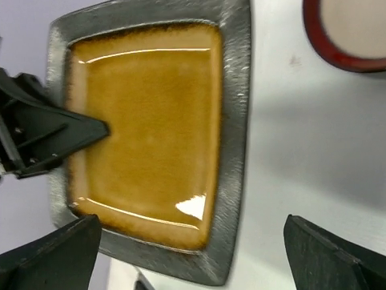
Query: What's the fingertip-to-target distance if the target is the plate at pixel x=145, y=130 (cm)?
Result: 11.5 centimeters
